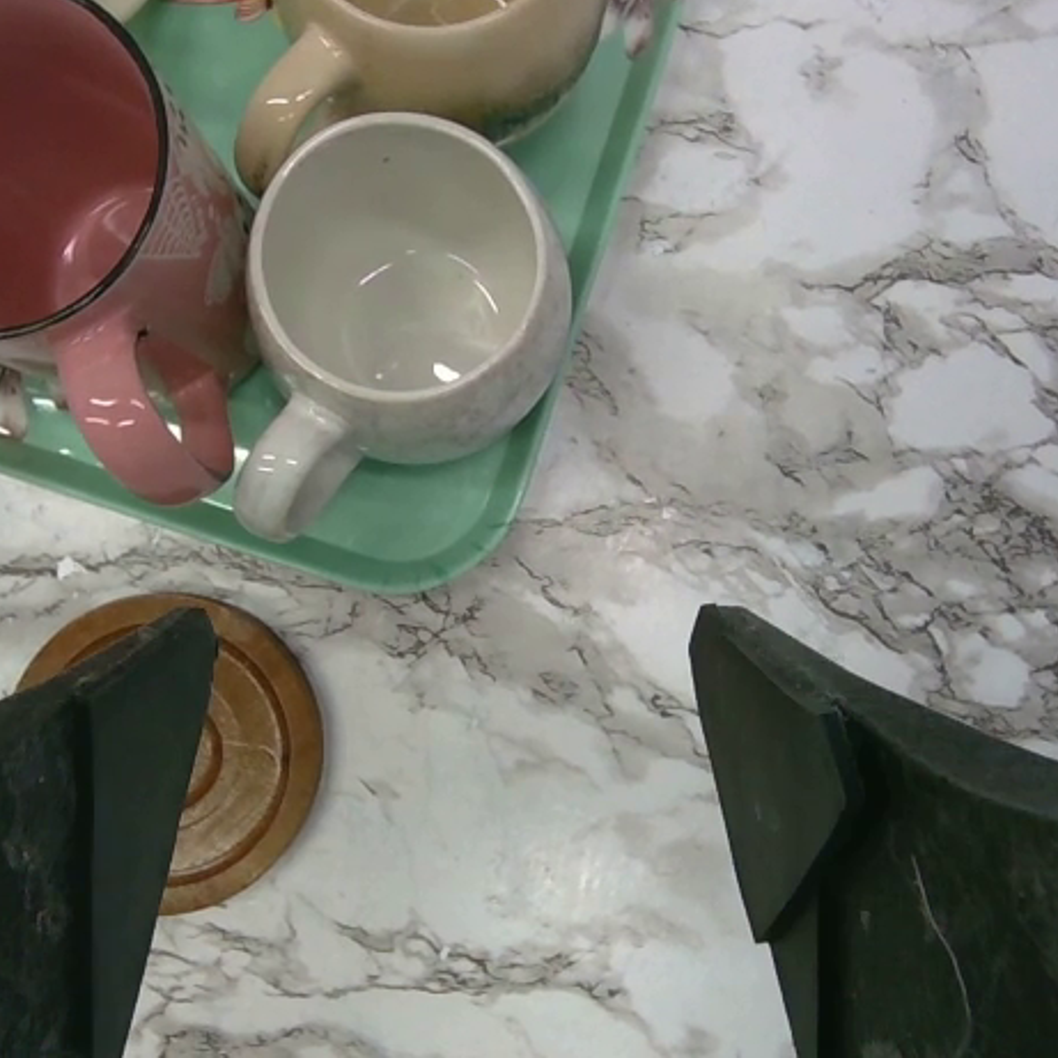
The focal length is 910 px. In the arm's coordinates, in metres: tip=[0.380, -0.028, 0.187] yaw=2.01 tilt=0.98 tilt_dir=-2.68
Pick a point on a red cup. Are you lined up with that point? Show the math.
Red cup: at (12, 191)
Going straight down, the gripper lands at: (477, 609)
Error right in the picture ~ -0.136 m
Error up in the picture ~ 0.124 m
Picture right, in the arm's axes = (cos(yaw), sin(yaw)) = (cos(2.01), sin(2.01)) = (-0.425, 0.905)
Picture up, in the arm's axes = (-sin(yaw), cos(yaw)) = (-0.905, -0.425)
Move = error right * picture right + error up * picture up = -0.136 * (-0.425, 0.905) + 0.124 * (-0.905, -0.425) = (-0.054, -0.176) m
Target = tip + move = (0.380, -0.028) + (-0.054, -0.176) = (0.326, -0.204) m
Distance to move = sqrt((-0.054)**2 + (-0.176)**2) = 0.184 m
Lined up (within 0.02 m)? 0.184 >= 0.02, so no
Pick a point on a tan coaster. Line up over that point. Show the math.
Tan coaster: at (262, 749)
Going straight down, the gripper lands at: (477, 609)
Error right in the picture ~ -0.074 m
Error up in the picture ~ -0.047 m
Picture right, in the arm's axes = (cos(yaw), sin(yaw)) = (cos(2.01), sin(2.01)) = (-0.425, 0.905)
Picture up, in the arm's axes = (-sin(yaw), cos(yaw)) = (-0.905, -0.425)
Move = error right * picture right + error up * picture up = -0.074 * (-0.425, 0.905) + (-0.047) * (-0.905, -0.425) = (0.074, -0.047) m
Target = tip + move = (0.380, -0.028) + (0.074, -0.047) = (0.454, -0.075) m
Distance to move = sqrt(0.074**2 + (-0.047)**2) = 0.088 m
Already lined up (within 0.02 m)? 0.088 >= 0.02, so no
